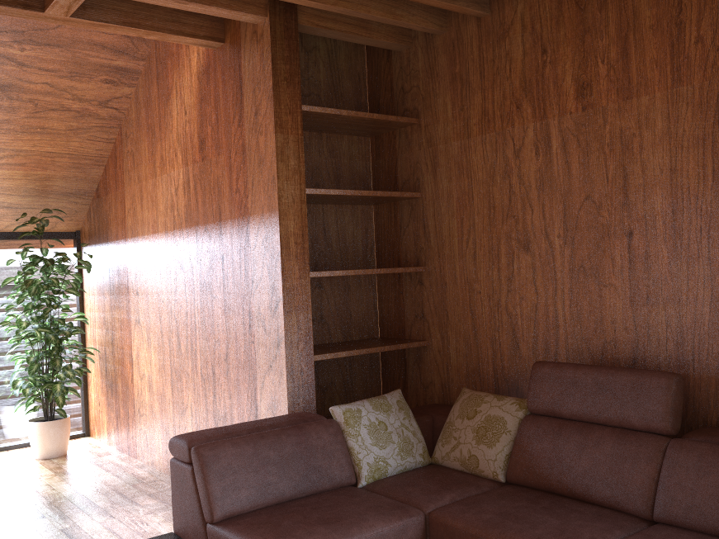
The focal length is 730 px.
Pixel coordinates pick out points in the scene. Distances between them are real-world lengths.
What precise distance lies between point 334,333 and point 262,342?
1.92 ft

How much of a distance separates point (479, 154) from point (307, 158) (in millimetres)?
936

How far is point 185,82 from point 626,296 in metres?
2.56

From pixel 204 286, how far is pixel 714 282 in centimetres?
248

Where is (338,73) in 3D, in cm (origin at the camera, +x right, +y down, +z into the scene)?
(-11, -106, 396)

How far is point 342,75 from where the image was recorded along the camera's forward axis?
3.97 meters

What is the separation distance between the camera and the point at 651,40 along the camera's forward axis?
8.72 ft

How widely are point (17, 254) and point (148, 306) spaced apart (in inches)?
42.3

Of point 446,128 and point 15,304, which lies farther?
point 15,304

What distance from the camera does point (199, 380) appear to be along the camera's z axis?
3982 millimetres

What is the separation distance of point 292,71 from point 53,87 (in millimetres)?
1845

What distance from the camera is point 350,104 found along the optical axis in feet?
13.1

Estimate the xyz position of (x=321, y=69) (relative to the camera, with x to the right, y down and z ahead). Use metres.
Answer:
(-0.20, -1.06, 3.89)

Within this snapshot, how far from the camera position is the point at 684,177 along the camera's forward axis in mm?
2573

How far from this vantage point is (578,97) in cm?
293

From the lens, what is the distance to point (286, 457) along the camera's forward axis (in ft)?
9.13

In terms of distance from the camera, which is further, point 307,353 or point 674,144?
point 307,353

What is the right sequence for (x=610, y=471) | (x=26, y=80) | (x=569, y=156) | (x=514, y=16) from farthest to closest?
(x=26, y=80) > (x=514, y=16) > (x=569, y=156) > (x=610, y=471)

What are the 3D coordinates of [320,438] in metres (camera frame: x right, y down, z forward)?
(-0.15, 0.67, 2.91)

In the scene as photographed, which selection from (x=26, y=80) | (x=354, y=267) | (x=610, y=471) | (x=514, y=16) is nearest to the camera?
(x=610, y=471)

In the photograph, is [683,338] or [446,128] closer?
[683,338]

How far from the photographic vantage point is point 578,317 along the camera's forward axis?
297 cm

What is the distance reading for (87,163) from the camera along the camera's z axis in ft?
16.5
